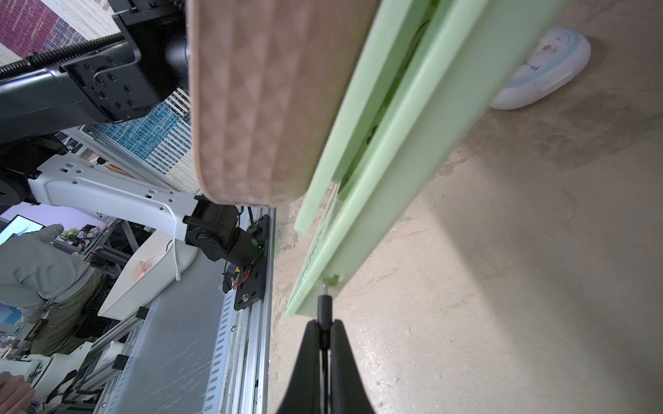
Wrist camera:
Compute the depth of the plug at 324,304 in camera coordinates. (Unit: inches) No need to be exact.
=> around 4 inches
Would the surface at 419,94 be farther from the viewpoint than the surface at 560,388? True or false?
=> false
Which one is more distant from the lens: the surface at 578,41 or the surface at 252,149?
=> the surface at 578,41
Is the surface at 103,27 less than 36 inches away from where the picture was taken? True or false?
=> true
Roughly how far is the plug at 324,304 from the surface at 419,94 in the actual scene? (Unit: inches) No need to be exact.
=> around 3 inches
So how far away from us is the surface at 246,166 in this picture? (Unit: inches) No need to be exact.
=> around 3 inches
